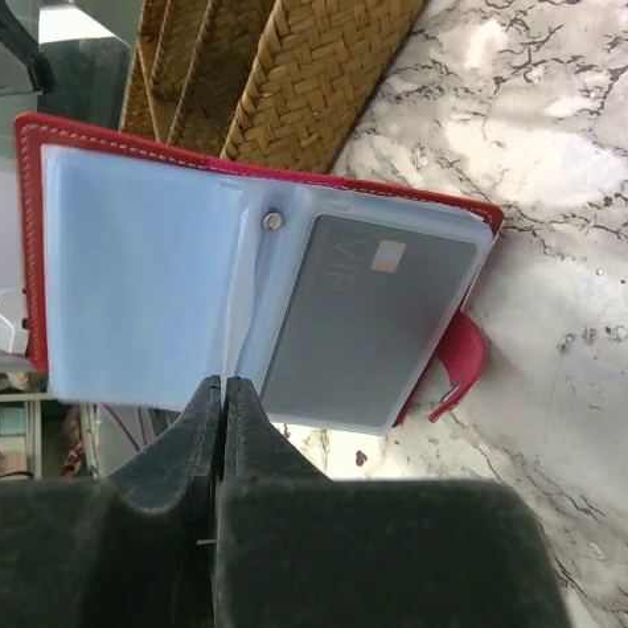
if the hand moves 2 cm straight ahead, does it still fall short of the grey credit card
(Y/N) Y
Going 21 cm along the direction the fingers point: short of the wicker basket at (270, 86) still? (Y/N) N
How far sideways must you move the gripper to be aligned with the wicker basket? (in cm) 1.4 cm to the right, roughly.
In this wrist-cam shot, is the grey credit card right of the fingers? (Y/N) Y
